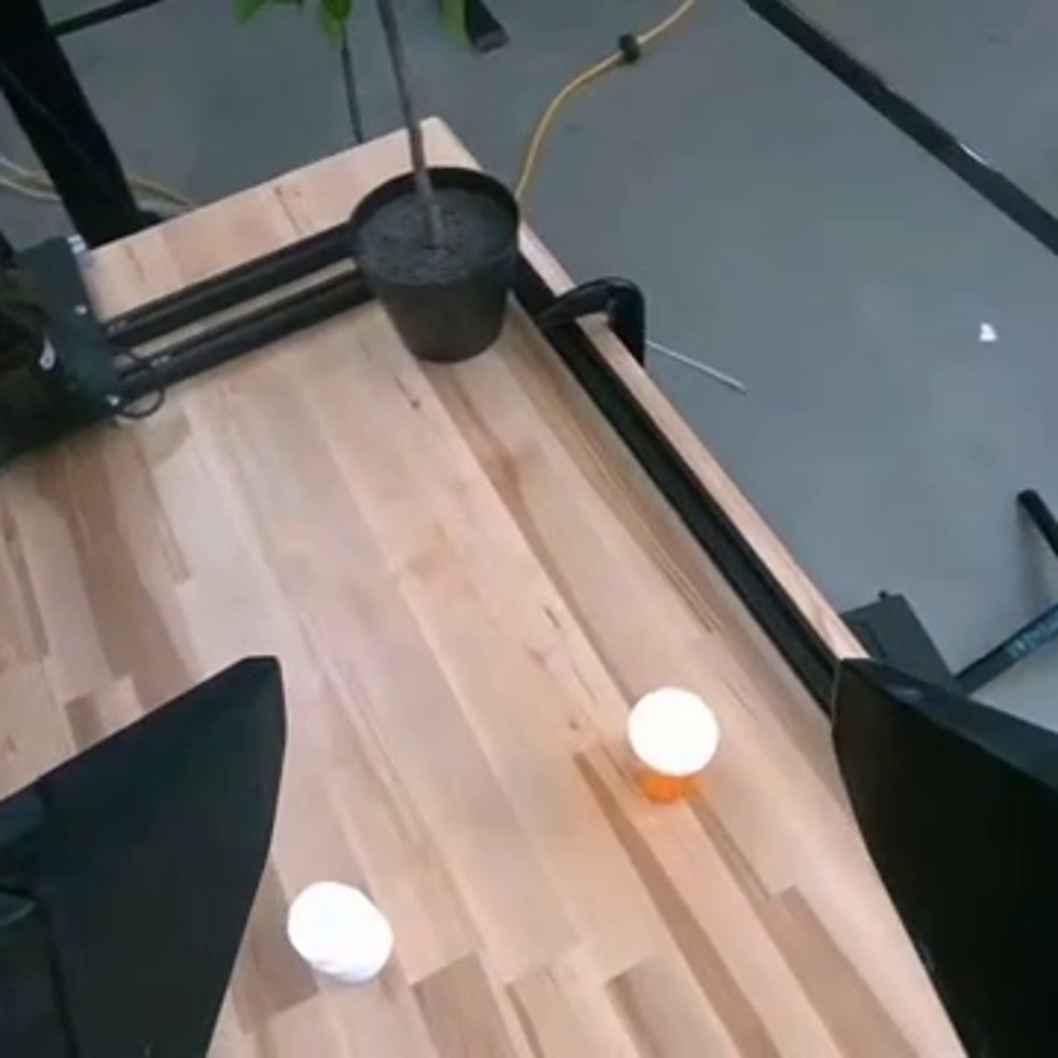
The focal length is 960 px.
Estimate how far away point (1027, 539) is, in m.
1.539
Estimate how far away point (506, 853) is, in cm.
52.8
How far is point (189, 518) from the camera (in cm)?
66.9
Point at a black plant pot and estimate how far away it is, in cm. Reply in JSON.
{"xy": [439, 283], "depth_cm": 63.5}
